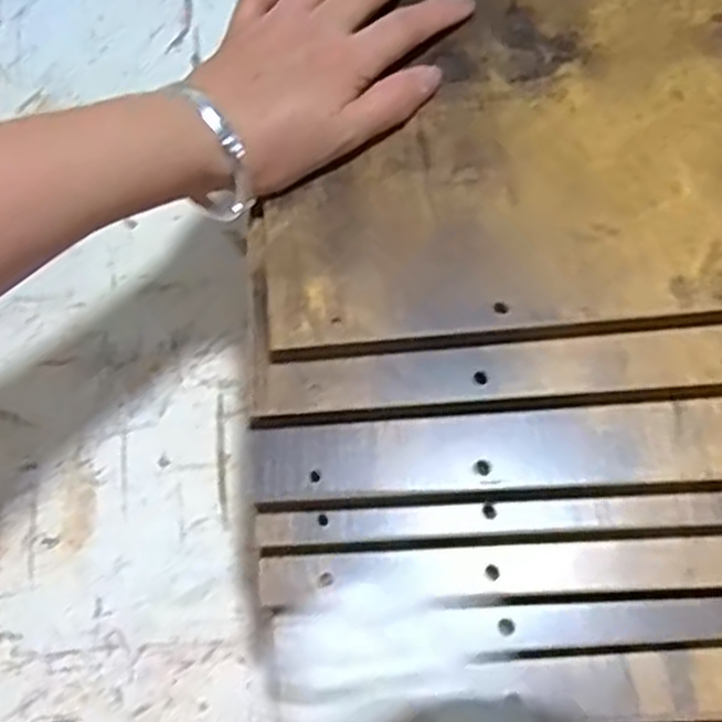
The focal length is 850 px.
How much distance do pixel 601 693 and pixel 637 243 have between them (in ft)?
0.568

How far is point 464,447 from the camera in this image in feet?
1.111

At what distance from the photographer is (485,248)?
34.4 cm

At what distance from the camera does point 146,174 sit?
30.2 centimetres

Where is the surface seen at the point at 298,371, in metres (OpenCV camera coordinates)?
(-0.025, 0.003, 0.339)

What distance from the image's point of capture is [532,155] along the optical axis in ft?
1.189

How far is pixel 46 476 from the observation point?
44.4 centimetres

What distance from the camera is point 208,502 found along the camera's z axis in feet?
1.425

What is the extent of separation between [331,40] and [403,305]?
126 millimetres

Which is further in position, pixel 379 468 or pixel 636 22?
pixel 636 22

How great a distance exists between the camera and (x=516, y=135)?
0.366 metres

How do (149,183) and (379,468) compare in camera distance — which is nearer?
(149,183)

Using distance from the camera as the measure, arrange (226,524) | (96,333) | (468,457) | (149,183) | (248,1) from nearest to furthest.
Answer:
(149,183) < (468,457) < (248,1) < (226,524) < (96,333)

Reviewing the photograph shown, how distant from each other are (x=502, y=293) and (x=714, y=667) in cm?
16.3

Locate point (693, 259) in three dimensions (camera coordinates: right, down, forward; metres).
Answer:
(0.130, -0.041, 0.338)

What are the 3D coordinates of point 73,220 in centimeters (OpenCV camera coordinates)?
(-10.1, -5.0, 29.1)

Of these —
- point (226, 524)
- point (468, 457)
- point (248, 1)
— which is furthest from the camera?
point (226, 524)

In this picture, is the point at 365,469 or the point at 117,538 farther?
the point at 117,538

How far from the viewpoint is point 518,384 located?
334 millimetres

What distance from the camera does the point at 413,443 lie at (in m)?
0.341

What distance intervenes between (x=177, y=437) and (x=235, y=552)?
0.067 m

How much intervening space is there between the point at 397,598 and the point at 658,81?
248 millimetres

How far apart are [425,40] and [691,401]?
0.629ft
